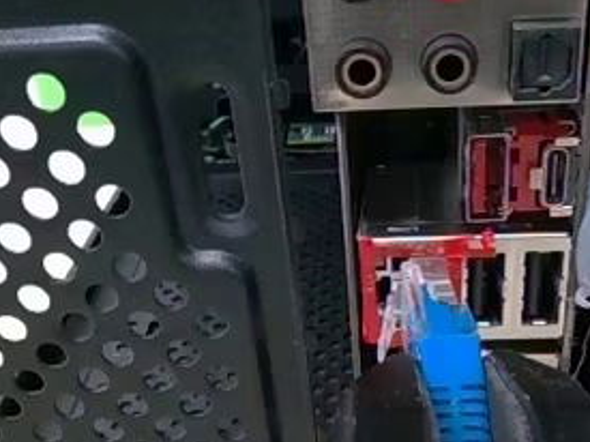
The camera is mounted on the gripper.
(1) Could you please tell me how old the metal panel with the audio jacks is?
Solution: Can't tell from the photo.
(2) How long would a straight line from the surface at (185, 172) to the port at (385, 286) be in inches?
Solution: Roughly 1.3 in
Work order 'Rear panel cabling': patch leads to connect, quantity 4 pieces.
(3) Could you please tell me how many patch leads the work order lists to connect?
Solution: The work order lists 4 pieces.
(4) Need depth of the surface at (76, 204) from the camera. I need it in inches.
Solution: Roughly 4.9 in
(5) Identify the one closer to the camera: the surface at (400, 9) or the surface at (181, 402).
Solution: The surface at (400, 9)
(6) Quick one: depth of the port at (385, 286) in inches?
Solution: Roughly 5.1 in
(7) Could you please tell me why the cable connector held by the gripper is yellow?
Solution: It's actually blue, not yellow.
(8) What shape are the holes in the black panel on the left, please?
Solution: Round.
